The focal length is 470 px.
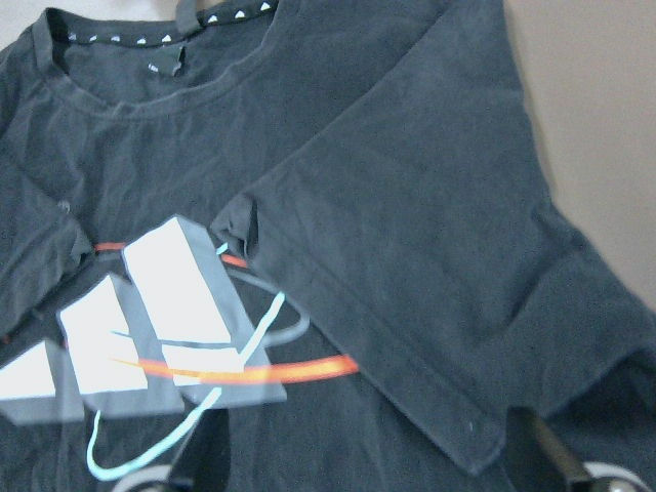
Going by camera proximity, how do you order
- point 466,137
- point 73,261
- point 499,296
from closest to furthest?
point 499,296 → point 466,137 → point 73,261

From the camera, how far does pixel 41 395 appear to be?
0.892 feet

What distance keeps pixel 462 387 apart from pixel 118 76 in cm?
31.3

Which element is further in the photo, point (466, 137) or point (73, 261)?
point (73, 261)

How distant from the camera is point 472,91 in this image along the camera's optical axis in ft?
0.904

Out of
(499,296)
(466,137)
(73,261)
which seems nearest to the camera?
(499,296)

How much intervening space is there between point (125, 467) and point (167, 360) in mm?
58

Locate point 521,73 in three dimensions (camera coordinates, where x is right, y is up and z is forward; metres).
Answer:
(0.112, 0.100, 0.276)

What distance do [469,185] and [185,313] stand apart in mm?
174

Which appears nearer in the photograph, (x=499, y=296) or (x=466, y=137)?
(x=499, y=296)

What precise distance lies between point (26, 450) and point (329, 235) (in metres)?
0.208

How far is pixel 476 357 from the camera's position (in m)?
0.224

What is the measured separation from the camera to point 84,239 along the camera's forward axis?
302 millimetres

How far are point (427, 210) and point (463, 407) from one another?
0.334 feet

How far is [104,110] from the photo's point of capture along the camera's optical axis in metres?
0.344

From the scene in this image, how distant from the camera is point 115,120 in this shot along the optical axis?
13.39 inches

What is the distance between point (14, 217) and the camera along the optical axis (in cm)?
32.3

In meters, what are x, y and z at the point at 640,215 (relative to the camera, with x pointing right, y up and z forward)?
(0.153, 0.014, 0.232)

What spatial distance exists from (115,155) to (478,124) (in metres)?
0.240

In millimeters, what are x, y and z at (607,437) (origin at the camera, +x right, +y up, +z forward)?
(122, -84, 207)

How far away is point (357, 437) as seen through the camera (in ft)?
0.754

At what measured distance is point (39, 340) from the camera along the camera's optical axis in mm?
285
